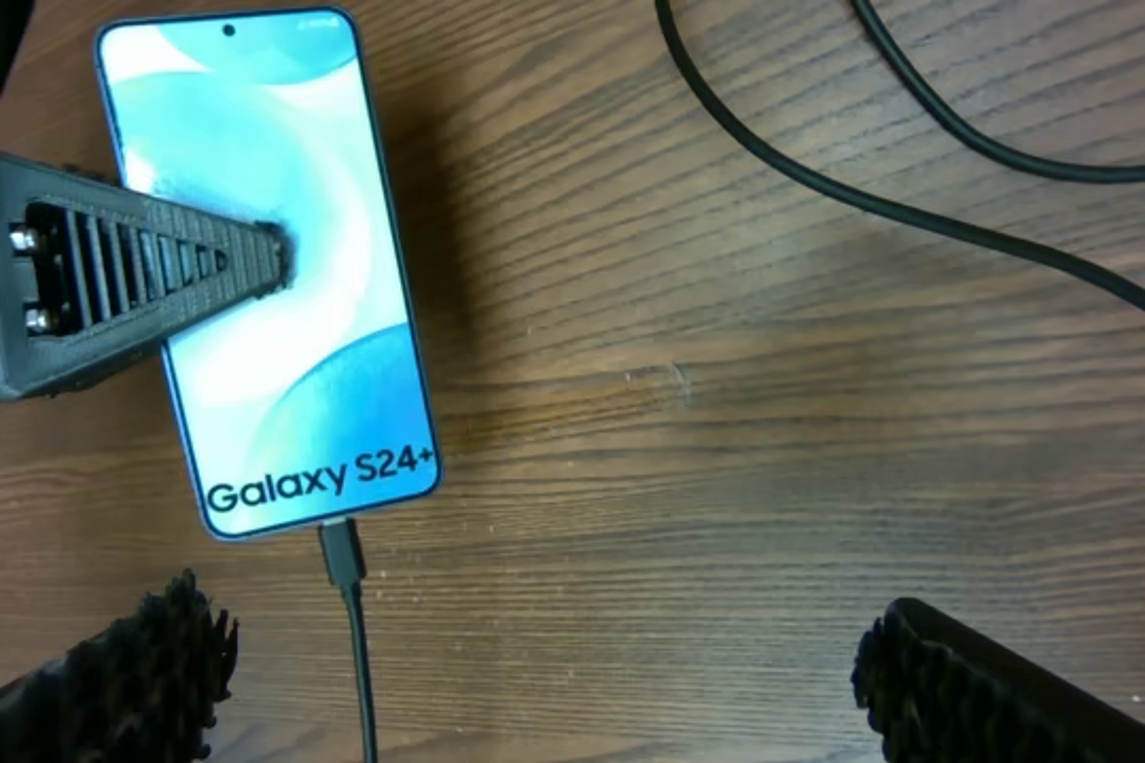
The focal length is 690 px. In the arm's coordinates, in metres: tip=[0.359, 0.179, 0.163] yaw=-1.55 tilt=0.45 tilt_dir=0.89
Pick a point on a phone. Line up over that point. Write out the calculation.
Phone: at (240, 115)
Going straight down, the gripper lands at: (724, 411)
Offset right in the picture: about -0.135 m
Offset up in the picture: about 0.097 m
Picture right, in the arm's axes = (cos(yaw), sin(yaw)) = (cos(-1.55), sin(-1.55)) = (0.021, -1.000)
Picture up, in the arm's axes = (-sin(yaw), cos(yaw)) = (1.000, 0.021)
Move = offset right * picture right + offset up * picture up = -0.135 * (0.021, -1.000) + 0.097 * (1.000, 0.021) = (0.094, 0.137) m
Target = tip + move = (0.359, 0.179) + (0.094, 0.137) = (0.453, 0.316) m
Length of the move = sqrt(0.094^2 + 0.137^2) = 0.166 m
Already lined up (within 0.02 m)? 0.166 >= 0.02, so no
